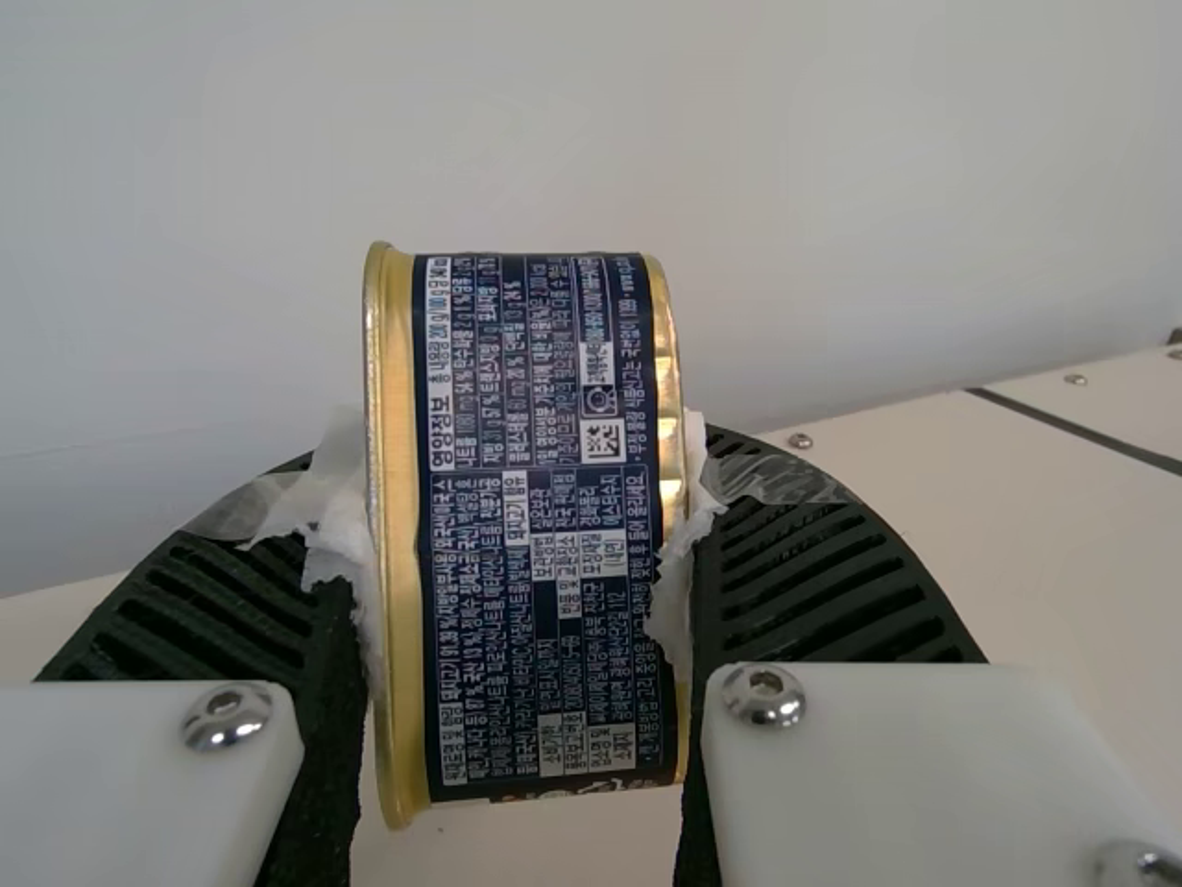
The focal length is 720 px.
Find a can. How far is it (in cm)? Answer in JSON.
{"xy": [523, 377], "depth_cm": 10.0}
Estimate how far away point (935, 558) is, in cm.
30.7
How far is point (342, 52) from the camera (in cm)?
28.1
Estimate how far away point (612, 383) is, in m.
0.102
